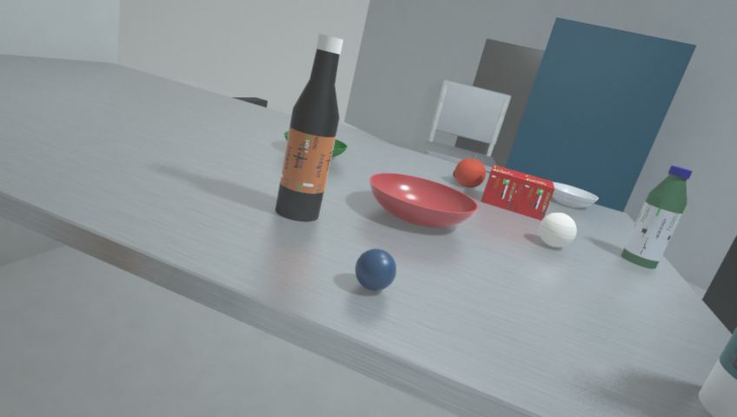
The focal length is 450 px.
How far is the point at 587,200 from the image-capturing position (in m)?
1.021

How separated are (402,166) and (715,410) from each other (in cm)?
75.2

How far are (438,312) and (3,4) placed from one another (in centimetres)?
142.9

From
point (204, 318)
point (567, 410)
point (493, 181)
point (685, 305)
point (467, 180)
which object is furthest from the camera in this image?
point (204, 318)

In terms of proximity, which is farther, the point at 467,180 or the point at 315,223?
the point at 467,180

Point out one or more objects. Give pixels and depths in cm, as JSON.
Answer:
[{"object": "ball", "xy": [375, 269], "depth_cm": 43.2}, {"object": "bottle", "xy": [311, 137], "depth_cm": 54.7}, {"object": "bowl", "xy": [573, 199], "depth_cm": 102.6}]

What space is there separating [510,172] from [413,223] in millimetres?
339

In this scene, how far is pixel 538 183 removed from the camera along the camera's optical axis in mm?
859

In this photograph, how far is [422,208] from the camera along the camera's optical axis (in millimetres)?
618

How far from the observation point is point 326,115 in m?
0.543

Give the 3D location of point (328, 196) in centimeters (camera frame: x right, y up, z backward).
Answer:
(-6.3, 1.9, -70.8)

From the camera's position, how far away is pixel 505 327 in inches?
17.60

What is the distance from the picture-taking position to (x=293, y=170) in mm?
563

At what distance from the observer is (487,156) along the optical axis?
2800 millimetres

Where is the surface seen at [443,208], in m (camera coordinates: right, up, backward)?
(0.127, 0.001, -0.751)

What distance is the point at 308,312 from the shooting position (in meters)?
0.392

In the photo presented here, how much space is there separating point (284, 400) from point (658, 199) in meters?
0.957

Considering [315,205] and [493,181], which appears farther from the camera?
[493,181]
